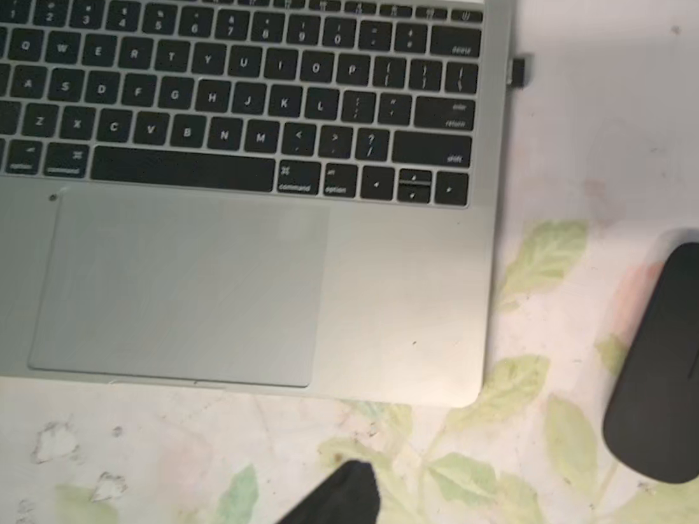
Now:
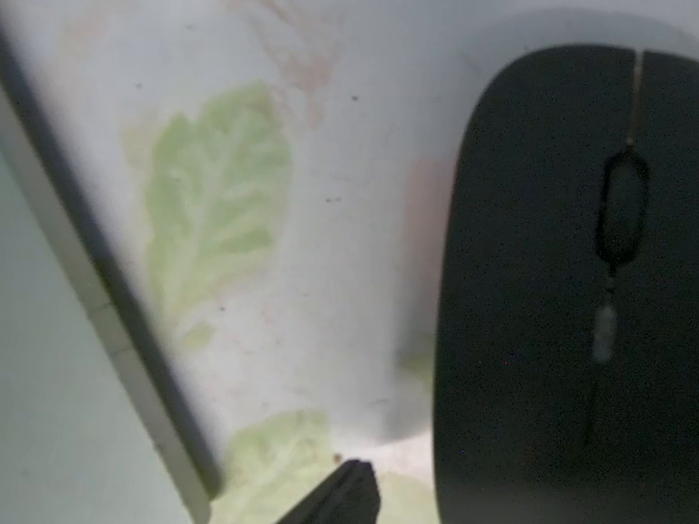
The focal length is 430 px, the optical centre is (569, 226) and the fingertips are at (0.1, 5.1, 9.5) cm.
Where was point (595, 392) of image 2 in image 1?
[698, 354]
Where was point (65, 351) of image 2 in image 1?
[468, 285]
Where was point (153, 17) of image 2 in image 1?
[557, 188]
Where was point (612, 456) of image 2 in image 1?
[696, 386]
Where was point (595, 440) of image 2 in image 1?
[693, 376]
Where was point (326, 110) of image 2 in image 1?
[605, 236]
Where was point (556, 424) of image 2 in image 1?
[676, 368]
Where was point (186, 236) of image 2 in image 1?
[529, 263]
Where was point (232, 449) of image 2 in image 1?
[496, 366]
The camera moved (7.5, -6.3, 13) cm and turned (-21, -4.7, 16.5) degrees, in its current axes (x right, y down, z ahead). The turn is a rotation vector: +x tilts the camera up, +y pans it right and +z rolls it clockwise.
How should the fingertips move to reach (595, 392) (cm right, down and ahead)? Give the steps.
Same point in image 1: (698, 354)
Lens distortion: small
Corrected for the turn = (698, 354) rotated by (21, 4.7, -16.5) degrees = (743, 149)
Disparity in y = 149 - 392 = -243 px
Pixels from centre = 149 - 226 = -77 px
Depth = (focal length × move down - pixels from centre × move ahead) / disparity = (430 × (-6.3) - (-77) × 13) / (-243) = (-2709 - (-1001)) / (-243) = -1708 / (-243) = 7.0 cm
Right of the camera ≈ 0.4 cm
Down from the camera ≈ 2.5 cm
Offset = (right, down, depth) - fingertips = (0.4, 2.5, 7.0) - (0.1, 5.1, 9.5) = (0.3, -2.6, -2.5) cm
Between the fingers? no
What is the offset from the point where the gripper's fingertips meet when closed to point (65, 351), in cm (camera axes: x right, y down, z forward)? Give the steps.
Same point in image 1: (468, 285)
Lens distortion: small
Corrected for the turn = (468, 285) rotated by (21, 4.7, -16.5) degrees = (502, 149)
Disparity in x = 502 - 65 = 437 px
Pixels from centre = 502 - 569 = -67 px
Depth = (focal length × move right - pixels from centre × move ahead) / disparity = (430 × 7.5 - (-67) × 13) / 437 = (3225 - (-871)) / 437 = 4096 / 437 = 9.4 cm
Right of the camera ≈ -11.0 cm
Down from the camera ≈ 2.5 cm
Offset = (right, down, depth) - fingertips = (-11.0, 2.5, 9.4) - (0.1, 5.1, 9.5) = (-11.1, -2.6, -0.1) cm
Between the fingers? no
